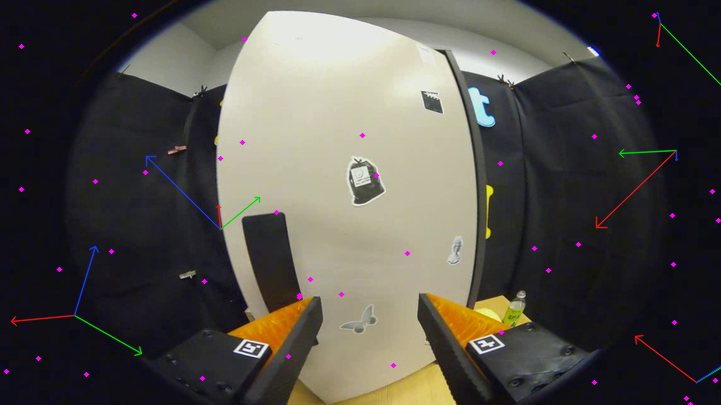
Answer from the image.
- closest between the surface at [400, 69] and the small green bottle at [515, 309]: The surface at [400, 69]
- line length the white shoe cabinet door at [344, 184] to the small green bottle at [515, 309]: 654 millimetres
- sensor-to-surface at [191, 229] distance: 728 millimetres
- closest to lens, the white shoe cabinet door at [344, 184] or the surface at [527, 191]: The white shoe cabinet door at [344, 184]
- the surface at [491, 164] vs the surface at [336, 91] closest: The surface at [336, 91]
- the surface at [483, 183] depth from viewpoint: 292 millimetres
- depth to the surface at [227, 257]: 770 millimetres
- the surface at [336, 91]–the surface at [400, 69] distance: 125 millimetres
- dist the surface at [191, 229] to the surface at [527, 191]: 1694 millimetres
